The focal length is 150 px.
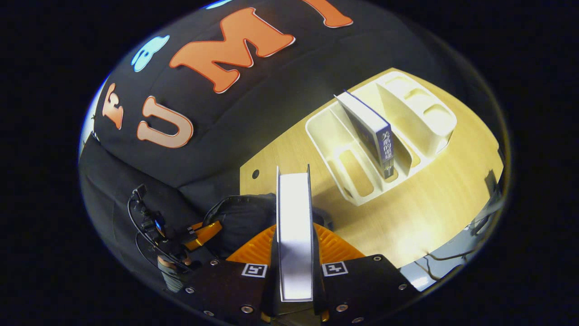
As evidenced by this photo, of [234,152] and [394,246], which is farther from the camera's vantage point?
[234,152]

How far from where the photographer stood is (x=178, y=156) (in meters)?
0.59

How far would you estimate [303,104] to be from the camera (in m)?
0.59

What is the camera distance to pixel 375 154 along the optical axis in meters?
0.27

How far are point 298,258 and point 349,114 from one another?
295mm

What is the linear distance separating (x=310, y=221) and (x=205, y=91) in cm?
54.9

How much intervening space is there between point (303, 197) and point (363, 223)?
315mm

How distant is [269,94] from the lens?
491 mm

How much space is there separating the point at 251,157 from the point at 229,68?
0.57 meters

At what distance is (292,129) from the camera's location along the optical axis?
688 millimetres

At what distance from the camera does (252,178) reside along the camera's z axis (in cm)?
74.9

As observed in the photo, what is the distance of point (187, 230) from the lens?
0.796ft

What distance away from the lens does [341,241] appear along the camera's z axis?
0.10m

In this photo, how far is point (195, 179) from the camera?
81.5 cm

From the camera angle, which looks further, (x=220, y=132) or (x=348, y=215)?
(x=220, y=132)

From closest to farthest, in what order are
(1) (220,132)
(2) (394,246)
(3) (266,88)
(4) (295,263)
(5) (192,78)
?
1. (4) (295,263)
2. (2) (394,246)
3. (5) (192,78)
4. (3) (266,88)
5. (1) (220,132)

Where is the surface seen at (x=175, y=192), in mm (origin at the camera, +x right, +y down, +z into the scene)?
(-684, 170, 638)

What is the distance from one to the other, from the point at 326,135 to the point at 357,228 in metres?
0.31

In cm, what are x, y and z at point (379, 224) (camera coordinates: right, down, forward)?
(23.6, 17.4, 30.4)

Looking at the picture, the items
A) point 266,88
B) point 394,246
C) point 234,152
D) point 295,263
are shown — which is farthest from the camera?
point 234,152

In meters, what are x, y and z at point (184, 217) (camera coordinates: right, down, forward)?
(-0.686, 0.369, 0.692)

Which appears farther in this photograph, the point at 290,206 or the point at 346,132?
the point at 346,132

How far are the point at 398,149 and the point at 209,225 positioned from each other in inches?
18.71
